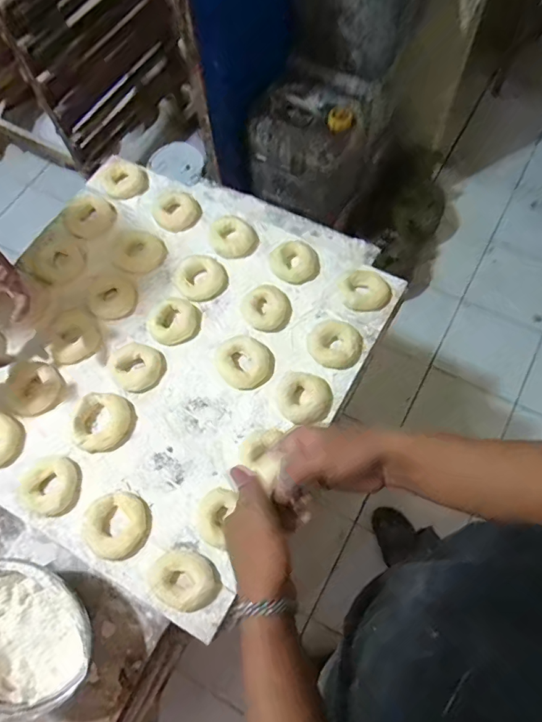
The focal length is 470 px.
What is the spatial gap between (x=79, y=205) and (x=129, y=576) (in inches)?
24.14

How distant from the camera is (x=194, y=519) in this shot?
1.940 feet

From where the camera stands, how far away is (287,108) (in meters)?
1.40

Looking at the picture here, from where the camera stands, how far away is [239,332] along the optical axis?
704mm

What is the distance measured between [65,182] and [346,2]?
1737 millimetres

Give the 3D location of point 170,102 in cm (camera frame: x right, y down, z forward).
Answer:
(-45.4, -115.4, 221.9)

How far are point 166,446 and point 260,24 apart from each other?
1245 mm

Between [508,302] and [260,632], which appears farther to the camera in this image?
[508,302]

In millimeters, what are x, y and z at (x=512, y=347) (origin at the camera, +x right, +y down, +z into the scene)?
(879, -43, 1704)

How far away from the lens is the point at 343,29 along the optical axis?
1274mm

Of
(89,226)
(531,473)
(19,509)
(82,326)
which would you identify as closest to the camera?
(531,473)

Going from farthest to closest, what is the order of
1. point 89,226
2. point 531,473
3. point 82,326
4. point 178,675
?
1. point 178,675
2. point 89,226
3. point 82,326
4. point 531,473

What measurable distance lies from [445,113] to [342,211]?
0.58 meters

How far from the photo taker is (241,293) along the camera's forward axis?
29.00 inches

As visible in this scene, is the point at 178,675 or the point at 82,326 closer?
the point at 82,326

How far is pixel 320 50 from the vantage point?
4.370 feet

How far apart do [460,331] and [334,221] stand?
2.037 ft

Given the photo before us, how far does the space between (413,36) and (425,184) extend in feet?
1.67

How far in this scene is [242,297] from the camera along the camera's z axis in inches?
28.83

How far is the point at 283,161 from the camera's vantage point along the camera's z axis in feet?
4.40

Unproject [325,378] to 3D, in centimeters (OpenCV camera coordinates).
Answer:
(7.8, 2.7, 66.6)

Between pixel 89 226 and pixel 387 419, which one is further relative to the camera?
pixel 387 419

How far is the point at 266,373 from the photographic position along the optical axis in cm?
67.1
